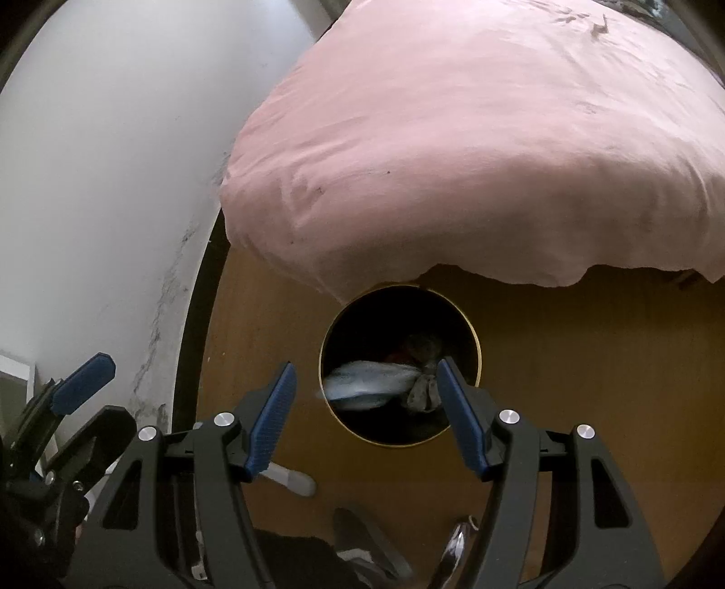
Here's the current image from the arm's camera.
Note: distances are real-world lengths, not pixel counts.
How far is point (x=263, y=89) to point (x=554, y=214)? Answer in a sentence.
The 3D distance between point (x=263, y=89) and point (x=554, y=214) comes to 1.426 metres.
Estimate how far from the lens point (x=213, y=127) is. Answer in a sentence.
Looking through the camera, point (x=213, y=127) is about 0.840 metres away.
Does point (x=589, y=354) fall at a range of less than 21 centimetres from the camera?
No
